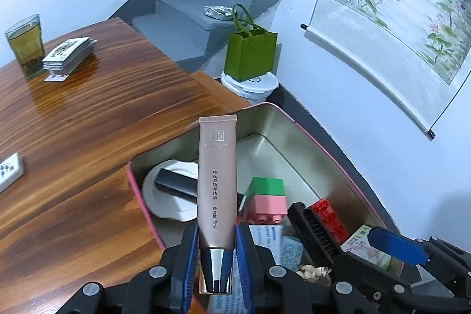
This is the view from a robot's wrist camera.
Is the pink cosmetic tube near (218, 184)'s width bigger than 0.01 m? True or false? True
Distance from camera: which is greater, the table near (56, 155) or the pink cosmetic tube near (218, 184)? The table, it's more distant.
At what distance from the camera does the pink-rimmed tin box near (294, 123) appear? I'd estimate 22.7 cm.
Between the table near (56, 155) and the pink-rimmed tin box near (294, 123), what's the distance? Just about 29.8 cm.
